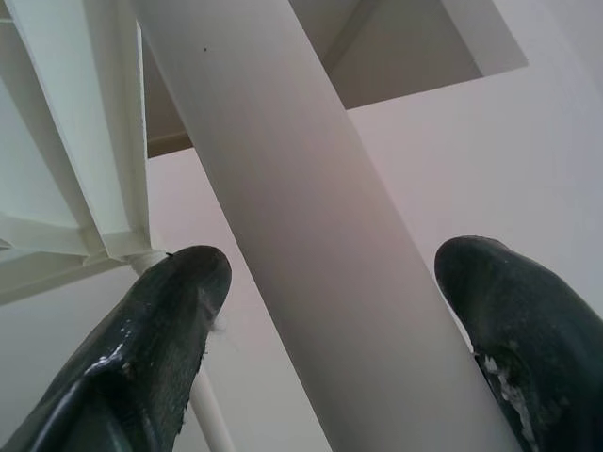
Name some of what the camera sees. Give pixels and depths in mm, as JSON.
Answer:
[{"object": "leg", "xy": [311, 235], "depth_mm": 79}]

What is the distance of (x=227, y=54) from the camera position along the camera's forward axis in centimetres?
8.5

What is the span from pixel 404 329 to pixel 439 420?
0.02 meters

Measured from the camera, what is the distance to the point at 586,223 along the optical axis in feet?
2.65

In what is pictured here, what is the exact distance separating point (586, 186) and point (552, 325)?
962 mm

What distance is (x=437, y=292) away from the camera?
0.08 metres

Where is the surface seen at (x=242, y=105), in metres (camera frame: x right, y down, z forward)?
(-0.013, -0.025, 0.083)

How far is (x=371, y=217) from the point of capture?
0.08m

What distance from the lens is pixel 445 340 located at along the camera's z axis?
0.08 m

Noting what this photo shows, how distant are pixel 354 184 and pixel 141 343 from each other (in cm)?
5.1

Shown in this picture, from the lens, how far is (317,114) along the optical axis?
0.09 m

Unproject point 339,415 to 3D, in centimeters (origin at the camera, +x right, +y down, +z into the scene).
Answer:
(0.7, 3.8, 7.4)

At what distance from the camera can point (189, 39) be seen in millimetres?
85

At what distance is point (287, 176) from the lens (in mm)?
81
